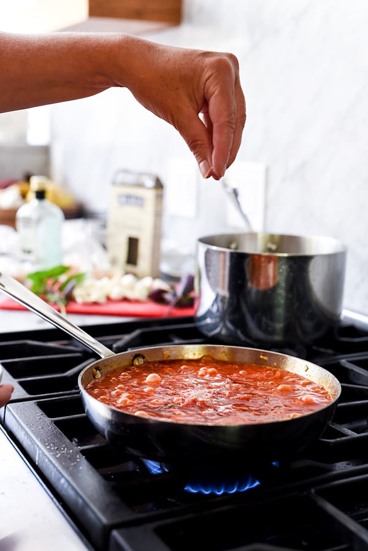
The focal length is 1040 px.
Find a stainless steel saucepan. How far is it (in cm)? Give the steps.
Location: (268, 288)
Opposite edges: (196, 292), (343, 283)
Apparent size = √((343 − 196)² + (292 − 283)²) = 147 px
Real size ≈ 19.5 cm
Distance = focal length × real size ÷ apparent size = 1040 × 19.5 ÷ 147 = 138.0 cm
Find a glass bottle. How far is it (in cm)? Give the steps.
Location: (40, 228)
Opposite edges: (37, 176), (41, 269)
Apparent size = √((41 − 37)² + (269 − 176)²) = 93 px
Real size ≈ 18.2 cm
Distance = focal length × real size ÷ apparent size = 1040 × 18.2 ÷ 93 = 203.5 cm
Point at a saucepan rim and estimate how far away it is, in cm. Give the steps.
Location: (271, 239)
Opposite edges: (197, 241), (347, 247)
Apparent size = √((347 − 197)² + (247 − 241)²) = 150 px
Real size ≈ 22.1 cm
Distance = focal length × real size ÷ apparent size = 1040 × 22.1 ÷ 150 = 153.2 cm
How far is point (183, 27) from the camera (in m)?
2.105
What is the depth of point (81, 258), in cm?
207.0
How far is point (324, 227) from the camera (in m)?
1.678
